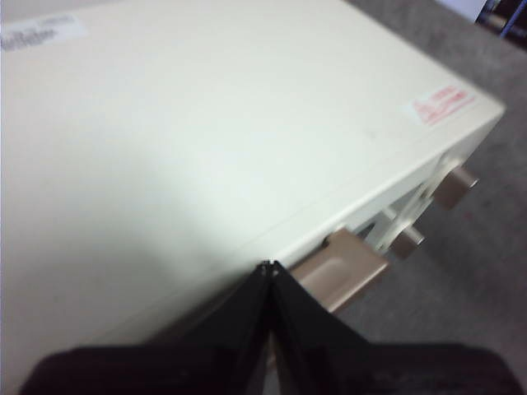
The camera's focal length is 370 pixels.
Taken left-right from the claw, the beige handle is located 30 millimeters right.
The estimated depth of the beige handle from the camera is 159 millimeters.
